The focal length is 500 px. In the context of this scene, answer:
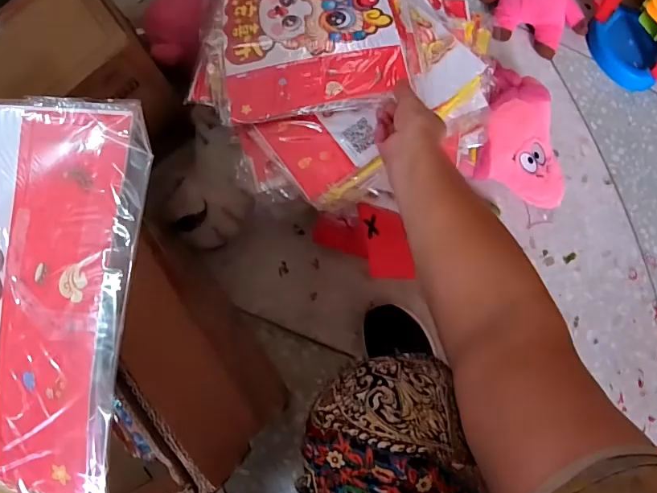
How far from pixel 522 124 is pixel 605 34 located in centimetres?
32.1

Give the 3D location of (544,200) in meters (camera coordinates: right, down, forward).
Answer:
(0.313, -0.063, 0.661)

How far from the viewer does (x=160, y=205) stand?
0.646m

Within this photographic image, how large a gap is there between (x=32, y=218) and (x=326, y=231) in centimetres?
45.4

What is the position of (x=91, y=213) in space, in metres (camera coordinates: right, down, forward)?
(-0.111, -0.016, 0.214)

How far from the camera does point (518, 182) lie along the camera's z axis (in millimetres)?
657

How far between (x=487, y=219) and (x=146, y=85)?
0.450 metres

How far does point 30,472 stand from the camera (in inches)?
8.14

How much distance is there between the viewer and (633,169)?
727 millimetres

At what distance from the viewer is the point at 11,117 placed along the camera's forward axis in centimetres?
20.9

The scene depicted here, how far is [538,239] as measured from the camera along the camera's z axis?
710 millimetres

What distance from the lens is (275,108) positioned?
53.6 cm

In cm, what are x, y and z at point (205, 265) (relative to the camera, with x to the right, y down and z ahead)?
(-17.7, 2.8, 70.2)

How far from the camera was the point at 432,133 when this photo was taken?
0.435 metres

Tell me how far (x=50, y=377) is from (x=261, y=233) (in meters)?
0.531

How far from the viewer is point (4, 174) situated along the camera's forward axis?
0.213m
